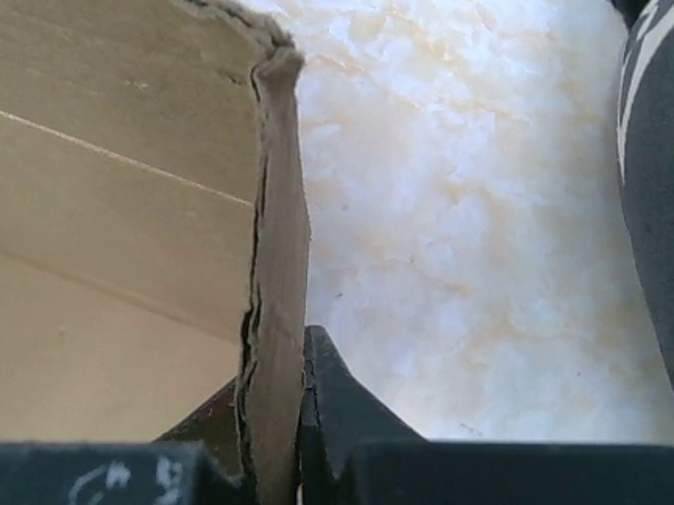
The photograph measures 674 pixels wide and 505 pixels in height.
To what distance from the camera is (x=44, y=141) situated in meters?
0.151

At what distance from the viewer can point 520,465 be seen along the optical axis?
34 millimetres

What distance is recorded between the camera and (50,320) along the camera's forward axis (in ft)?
1.111

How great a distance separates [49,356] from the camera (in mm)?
336

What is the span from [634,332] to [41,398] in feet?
1.105

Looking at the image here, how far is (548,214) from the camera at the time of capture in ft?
1.187

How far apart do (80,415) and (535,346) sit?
0.848ft

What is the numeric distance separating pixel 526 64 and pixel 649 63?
4.39 inches

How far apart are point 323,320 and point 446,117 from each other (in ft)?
0.463

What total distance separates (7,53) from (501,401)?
30.3 cm

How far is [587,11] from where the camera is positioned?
38.2cm

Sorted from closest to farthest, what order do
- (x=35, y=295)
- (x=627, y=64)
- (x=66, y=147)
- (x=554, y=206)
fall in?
(x=66, y=147) < (x=627, y=64) < (x=35, y=295) < (x=554, y=206)

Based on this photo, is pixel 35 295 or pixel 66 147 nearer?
pixel 66 147

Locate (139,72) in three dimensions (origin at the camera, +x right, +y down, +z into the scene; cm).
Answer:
(-3.4, -3.1, 10.5)

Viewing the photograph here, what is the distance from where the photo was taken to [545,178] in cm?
36.5

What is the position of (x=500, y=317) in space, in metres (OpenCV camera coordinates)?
(0.092, 0.037, 0.352)

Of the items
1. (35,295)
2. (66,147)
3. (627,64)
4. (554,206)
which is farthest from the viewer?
(554,206)

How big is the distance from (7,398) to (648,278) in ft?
1.111

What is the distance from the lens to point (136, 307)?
0.338 metres

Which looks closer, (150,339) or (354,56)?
(150,339)

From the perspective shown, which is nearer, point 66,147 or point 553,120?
point 66,147

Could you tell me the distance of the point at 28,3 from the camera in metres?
0.097

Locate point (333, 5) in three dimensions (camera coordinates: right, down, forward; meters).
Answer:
(-0.003, -0.152, 0.378)
